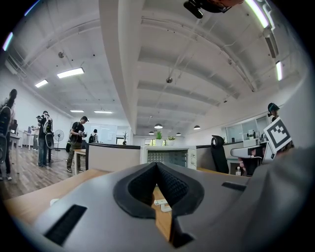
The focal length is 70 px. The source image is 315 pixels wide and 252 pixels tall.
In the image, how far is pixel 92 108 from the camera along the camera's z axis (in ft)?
13.999

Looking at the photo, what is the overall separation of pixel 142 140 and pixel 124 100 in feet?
14.472

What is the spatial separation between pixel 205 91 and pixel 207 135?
10.638ft

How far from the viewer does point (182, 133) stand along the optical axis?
692.2 centimetres

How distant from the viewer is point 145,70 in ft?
7.778

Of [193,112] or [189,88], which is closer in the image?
[189,88]

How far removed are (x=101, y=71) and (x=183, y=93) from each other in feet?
12.539

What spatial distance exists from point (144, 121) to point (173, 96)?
123.27 inches

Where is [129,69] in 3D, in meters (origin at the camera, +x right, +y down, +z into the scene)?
(-0.556, -1.246, 1.325)

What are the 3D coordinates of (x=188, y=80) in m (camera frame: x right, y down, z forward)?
(1.398, -1.948, 2.683)

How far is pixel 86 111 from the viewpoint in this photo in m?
4.197

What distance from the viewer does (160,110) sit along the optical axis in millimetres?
4849

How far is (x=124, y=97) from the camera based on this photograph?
1.665m

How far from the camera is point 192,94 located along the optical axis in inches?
140.64

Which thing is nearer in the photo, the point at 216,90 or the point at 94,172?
the point at 94,172

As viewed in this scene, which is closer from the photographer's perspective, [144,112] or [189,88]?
[189,88]

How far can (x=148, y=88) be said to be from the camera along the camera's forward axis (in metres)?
3.166
